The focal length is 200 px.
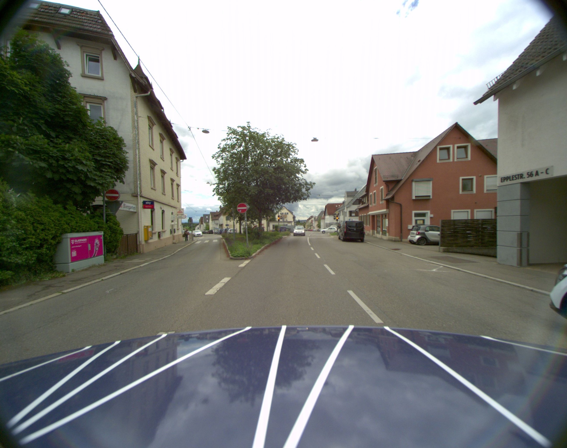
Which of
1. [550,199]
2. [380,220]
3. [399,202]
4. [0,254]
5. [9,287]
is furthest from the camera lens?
[380,220]

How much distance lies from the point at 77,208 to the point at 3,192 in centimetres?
278

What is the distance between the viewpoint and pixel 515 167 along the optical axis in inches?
268

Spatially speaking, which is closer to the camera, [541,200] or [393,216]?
[541,200]

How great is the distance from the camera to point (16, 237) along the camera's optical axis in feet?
19.6

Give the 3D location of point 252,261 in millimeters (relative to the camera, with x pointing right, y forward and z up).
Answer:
(-1502, 9401, -1664)

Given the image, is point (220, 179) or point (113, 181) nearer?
point (113, 181)

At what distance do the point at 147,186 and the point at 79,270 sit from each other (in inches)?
335

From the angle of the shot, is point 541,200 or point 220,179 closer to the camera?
point 541,200

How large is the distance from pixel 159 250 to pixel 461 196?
25016 mm

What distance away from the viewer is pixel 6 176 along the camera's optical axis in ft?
22.1

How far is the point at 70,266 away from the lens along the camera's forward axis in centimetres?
767

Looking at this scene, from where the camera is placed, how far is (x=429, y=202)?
17013 millimetres

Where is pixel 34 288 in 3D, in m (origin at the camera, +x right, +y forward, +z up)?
(-7.76, 6.18, -1.94)

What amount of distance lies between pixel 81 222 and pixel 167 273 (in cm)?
450

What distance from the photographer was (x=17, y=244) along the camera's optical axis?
6.17 metres

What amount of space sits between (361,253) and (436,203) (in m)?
10.9

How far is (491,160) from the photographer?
16.0 m

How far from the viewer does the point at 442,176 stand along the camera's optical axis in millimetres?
16763

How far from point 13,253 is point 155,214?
1097 cm

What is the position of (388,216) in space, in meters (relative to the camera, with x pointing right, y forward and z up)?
(10.12, 19.39, 0.91)

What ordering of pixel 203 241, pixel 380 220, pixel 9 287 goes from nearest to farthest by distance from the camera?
pixel 9 287, pixel 380 220, pixel 203 241

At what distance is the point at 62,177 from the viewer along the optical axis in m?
7.71
